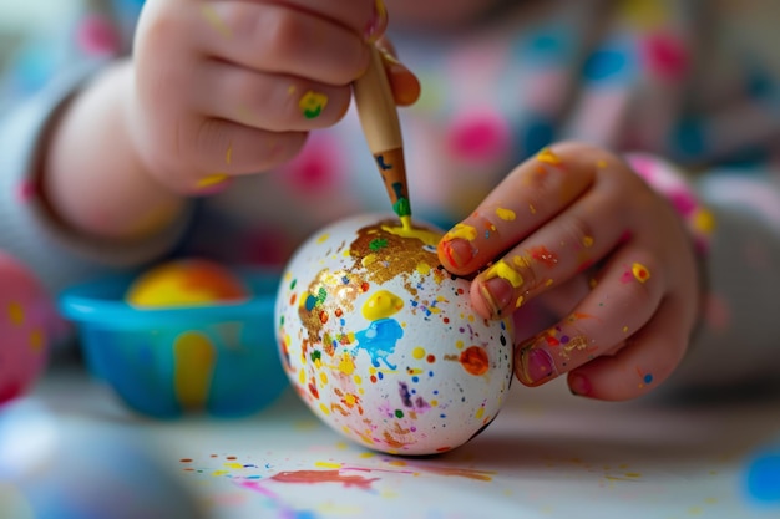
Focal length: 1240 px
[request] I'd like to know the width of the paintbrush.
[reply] Somewhere near 0.3 in.
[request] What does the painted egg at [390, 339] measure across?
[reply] Approximately 1.8 in.
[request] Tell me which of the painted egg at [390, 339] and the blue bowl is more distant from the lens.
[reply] The blue bowl, it's more distant.
